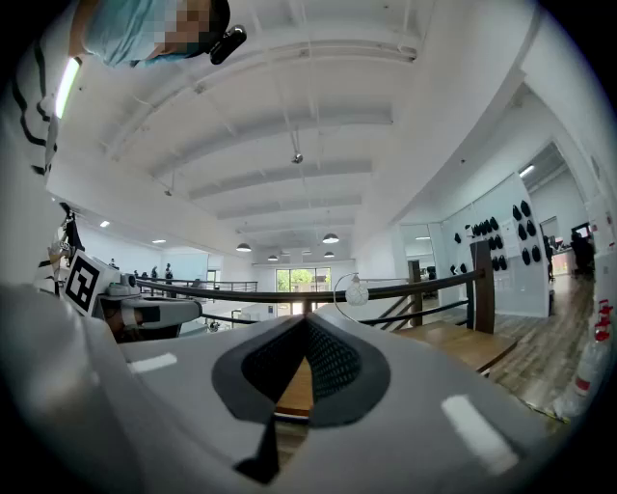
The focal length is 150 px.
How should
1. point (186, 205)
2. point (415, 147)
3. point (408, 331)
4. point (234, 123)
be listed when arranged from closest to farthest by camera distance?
point (408, 331) → point (415, 147) → point (234, 123) → point (186, 205)

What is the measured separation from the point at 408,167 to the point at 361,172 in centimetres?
190.3

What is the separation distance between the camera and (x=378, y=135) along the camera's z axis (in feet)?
9.079

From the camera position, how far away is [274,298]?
1200 millimetres

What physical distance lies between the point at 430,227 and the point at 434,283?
14.020 feet

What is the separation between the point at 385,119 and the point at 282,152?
2.536 meters

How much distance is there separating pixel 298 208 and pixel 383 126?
12.306 feet

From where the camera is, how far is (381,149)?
315.1 cm

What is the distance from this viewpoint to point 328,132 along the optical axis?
279.8 cm

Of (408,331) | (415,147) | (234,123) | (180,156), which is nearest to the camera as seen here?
(408,331)

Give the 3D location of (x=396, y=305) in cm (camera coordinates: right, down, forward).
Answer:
(175.0, 117.2, 244.8)

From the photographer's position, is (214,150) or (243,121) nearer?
(243,121)

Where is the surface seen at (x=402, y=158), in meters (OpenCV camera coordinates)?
(1.881, -1.686, 2.310)

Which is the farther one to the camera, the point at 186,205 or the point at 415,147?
the point at 186,205

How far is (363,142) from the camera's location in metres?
3.041

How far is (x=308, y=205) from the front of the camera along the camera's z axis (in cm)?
538.7

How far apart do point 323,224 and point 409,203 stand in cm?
433.2

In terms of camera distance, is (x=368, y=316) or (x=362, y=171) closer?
(x=368, y=316)

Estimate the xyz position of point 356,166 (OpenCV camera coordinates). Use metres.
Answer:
(1.471, -2.313, 3.884)

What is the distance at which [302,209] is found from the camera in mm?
5537

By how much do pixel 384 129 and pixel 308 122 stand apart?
1.730 meters

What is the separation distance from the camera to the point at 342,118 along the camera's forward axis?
2.450 m

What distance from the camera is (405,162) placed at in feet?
7.383
